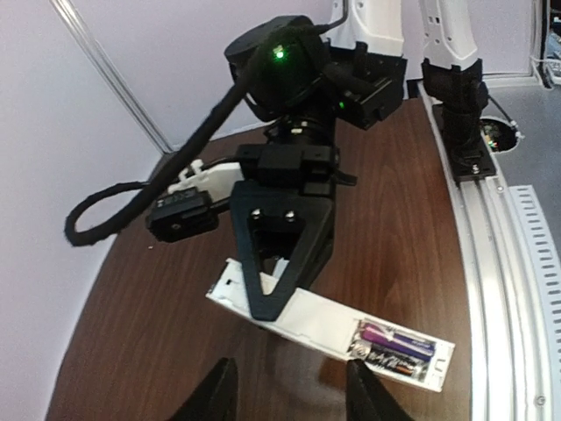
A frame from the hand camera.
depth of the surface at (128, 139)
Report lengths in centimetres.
72.6 cm
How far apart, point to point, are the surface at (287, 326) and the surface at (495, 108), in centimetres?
53.9 cm
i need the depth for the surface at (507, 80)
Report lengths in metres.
0.458 m
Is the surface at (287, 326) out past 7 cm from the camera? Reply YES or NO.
YES
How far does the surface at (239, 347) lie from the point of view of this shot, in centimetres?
35.0 cm
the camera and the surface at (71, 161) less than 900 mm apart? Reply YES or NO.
YES
